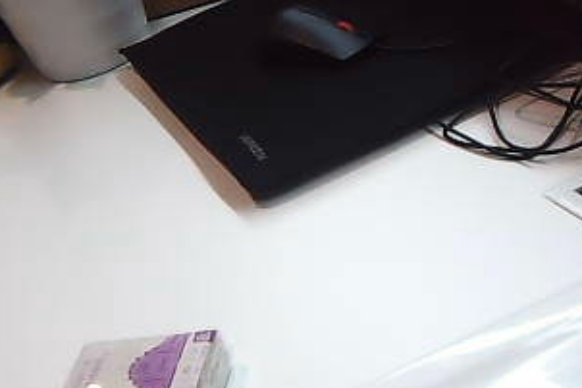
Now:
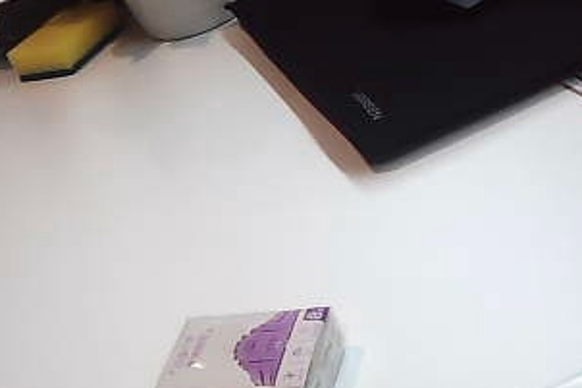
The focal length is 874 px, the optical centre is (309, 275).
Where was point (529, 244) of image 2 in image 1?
[393, 270]
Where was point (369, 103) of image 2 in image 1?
[255, 145]
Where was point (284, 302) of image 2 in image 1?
[175, 326]
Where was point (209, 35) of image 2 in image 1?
[103, 78]
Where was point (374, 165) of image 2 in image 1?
[259, 201]
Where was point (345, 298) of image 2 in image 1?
[232, 322]
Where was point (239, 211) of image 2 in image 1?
[133, 244]
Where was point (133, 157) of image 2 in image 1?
[30, 194]
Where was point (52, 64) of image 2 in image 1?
out of view
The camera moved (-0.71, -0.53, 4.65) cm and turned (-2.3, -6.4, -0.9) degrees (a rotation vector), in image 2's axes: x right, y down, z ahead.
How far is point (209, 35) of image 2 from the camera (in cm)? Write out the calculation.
In image 1: (103, 78)
Lens distortion: small
Without the rotation = (103, 78) rotated by (2.3, 6.4, 0.9) degrees = (206, 43)
Shift in y = 43 − 35 = 8 px, too small to triangulate
Depth ≈ 83.1 cm
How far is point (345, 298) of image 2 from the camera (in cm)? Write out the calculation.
In image 1: (232, 322)
Lens distortion: small
Without the rotation = (232, 322) rotated by (2.3, 6.4, 0.9) degrees = (329, 286)
Shift in x = 329 − 345 = -16 px
Pixels from centre = 329 − 309 = 20 px
Depth = (focal length × move right − pixels from centre × move ahead) ÷ shift = (874 × (-0.71) − 20 × 4.65) ÷ (-16) = (-620.54 − 93) ÷ (-16) = -713.54 ÷ (-16) = 44.6 cm
